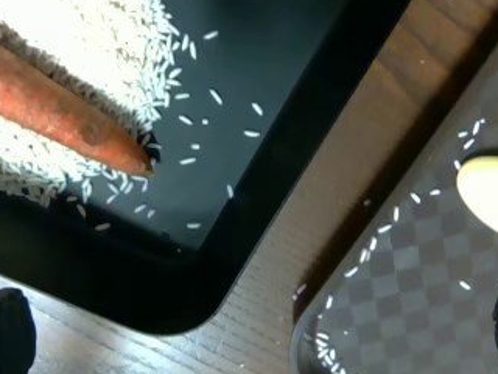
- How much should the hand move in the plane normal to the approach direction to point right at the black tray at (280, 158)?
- 0.9 centimeters to the right, then 2.9 centimeters down
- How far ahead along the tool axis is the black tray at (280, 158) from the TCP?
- approx. 11.3 centimeters
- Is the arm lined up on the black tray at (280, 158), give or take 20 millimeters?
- no
